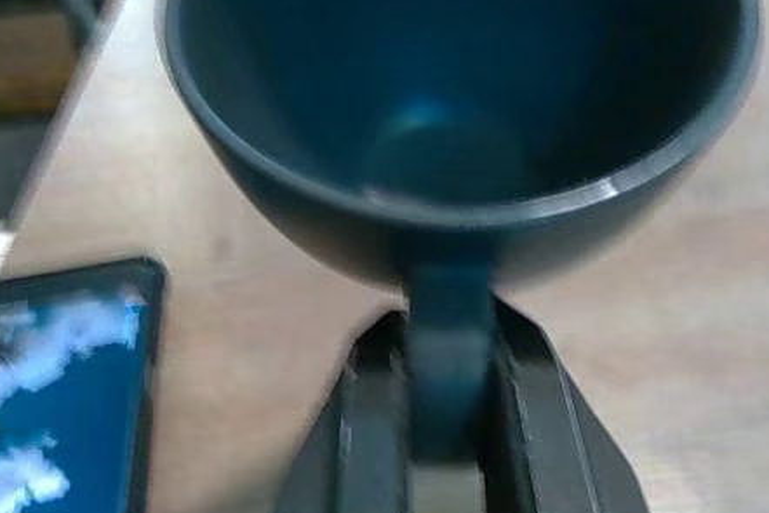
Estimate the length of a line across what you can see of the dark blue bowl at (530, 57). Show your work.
True span: about 7.6 cm
Edges: (167, 57), (752, 57)
Span in the image = 752 - 167 = 585 px
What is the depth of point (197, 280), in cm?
25.1
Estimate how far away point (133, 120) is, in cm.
33.6
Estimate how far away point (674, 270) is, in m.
0.230
